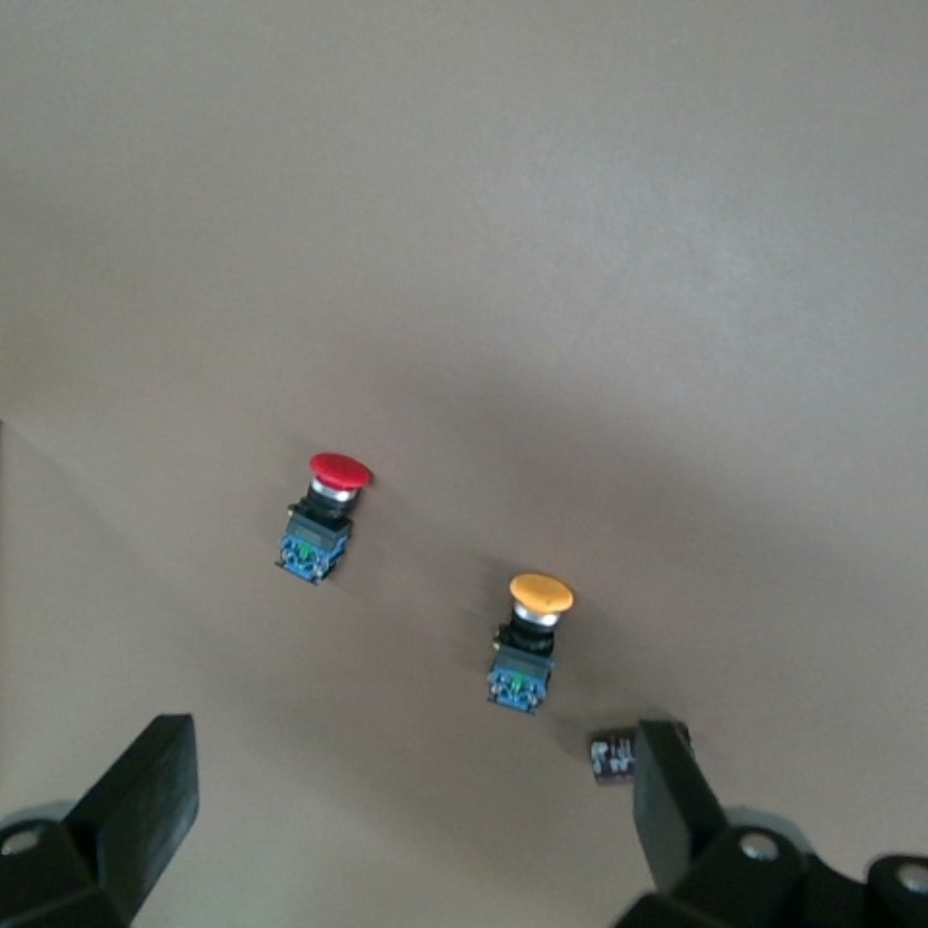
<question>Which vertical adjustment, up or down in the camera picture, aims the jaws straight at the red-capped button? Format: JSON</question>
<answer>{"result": "up"}</answer>
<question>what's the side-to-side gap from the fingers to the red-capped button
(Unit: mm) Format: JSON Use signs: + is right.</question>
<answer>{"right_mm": -68}</answer>
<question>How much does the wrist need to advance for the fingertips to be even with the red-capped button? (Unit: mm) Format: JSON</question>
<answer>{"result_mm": 305}</answer>
